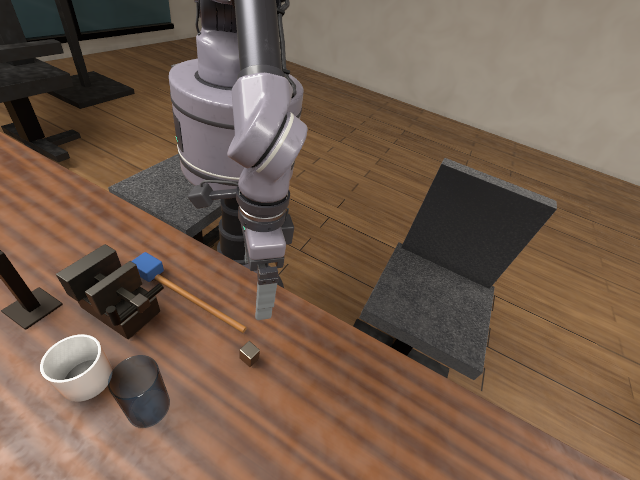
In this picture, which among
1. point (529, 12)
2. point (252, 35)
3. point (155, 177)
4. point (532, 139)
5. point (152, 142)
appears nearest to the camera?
point (252, 35)

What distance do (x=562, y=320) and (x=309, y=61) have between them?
4.40m

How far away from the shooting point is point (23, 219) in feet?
2.99

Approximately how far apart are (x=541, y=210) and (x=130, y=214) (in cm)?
132.9

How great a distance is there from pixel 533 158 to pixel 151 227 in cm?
419.9

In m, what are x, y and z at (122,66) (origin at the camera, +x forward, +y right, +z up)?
(3.676, -2.215, 1.946)

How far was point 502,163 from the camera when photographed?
11.646 ft

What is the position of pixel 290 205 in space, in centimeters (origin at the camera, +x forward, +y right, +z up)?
(239.1, -21.5, 25.2)

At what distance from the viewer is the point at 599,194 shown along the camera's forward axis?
3.41m

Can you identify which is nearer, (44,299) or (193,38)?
(44,299)

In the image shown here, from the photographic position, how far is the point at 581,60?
11.126ft

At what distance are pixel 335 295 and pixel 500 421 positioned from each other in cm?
118.2

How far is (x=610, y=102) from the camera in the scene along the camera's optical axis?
11.373 feet

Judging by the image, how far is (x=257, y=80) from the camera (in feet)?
1.14

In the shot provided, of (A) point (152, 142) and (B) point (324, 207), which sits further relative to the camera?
(A) point (152, 142)

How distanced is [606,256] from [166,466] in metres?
3.28

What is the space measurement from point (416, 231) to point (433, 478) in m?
0.92

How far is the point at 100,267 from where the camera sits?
0.71 meters

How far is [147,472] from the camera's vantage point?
22.16 inches

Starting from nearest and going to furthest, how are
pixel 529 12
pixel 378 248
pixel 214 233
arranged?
pixel 214 233 < pixel 378 248 < pixel 529 12

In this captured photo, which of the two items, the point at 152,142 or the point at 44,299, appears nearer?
the point at 44,299

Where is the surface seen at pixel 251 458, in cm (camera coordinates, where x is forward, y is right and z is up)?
(60.3, -12.6, -40.2)

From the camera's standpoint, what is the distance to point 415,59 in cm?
408.5
